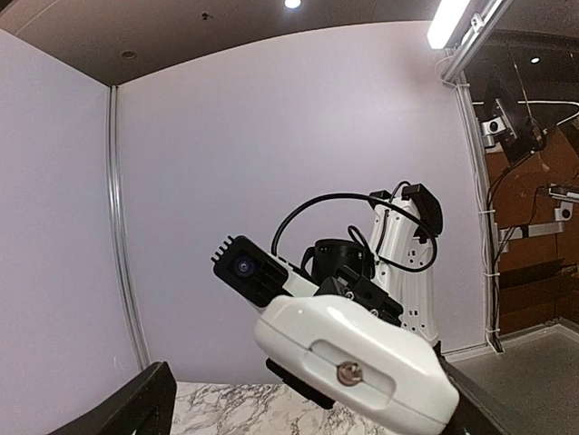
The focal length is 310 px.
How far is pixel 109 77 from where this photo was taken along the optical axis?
2274mm

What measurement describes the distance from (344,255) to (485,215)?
1.832 feet

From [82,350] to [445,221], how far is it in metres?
0.975

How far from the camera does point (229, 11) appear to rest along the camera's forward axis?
1.811m

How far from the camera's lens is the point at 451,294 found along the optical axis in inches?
26.88

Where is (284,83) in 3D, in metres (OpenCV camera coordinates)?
(-0.014, -0.360, 0.771)

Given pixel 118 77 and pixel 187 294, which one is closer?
pixel 187 294

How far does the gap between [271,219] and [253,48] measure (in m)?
0.495

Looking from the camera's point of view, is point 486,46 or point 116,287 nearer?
point 486,46

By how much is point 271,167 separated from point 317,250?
0.484 m

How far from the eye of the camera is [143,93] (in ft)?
2.794

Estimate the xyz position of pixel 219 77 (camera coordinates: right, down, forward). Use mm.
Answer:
(-203, -401, 805)

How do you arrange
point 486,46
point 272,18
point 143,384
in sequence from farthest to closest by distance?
point 272,18 > point 486,46 > point 143,384

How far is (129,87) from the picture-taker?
86.4cm

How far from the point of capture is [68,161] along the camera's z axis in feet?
2.233

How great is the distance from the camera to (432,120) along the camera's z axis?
2.297 ft

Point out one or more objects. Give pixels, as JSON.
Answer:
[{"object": "small screw", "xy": [348, 369]}]

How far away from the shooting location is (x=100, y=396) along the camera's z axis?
61.0 cm
